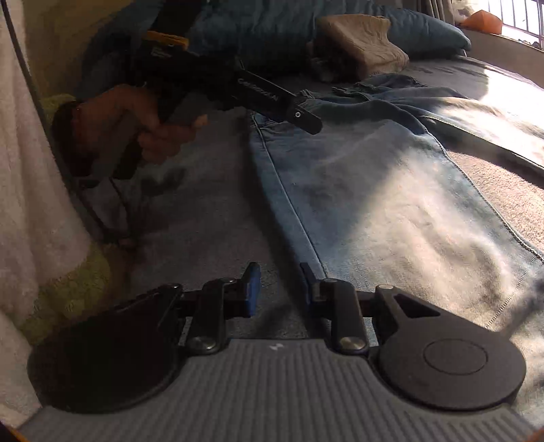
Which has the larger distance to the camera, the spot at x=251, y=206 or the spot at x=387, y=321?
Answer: The spot at x=251, y=206.
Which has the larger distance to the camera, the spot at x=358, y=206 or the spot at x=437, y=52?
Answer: The spot at x=437, y=52.
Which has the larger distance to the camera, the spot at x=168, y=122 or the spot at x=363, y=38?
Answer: The spot at x=363, y=38.
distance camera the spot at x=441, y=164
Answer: 21 cm.
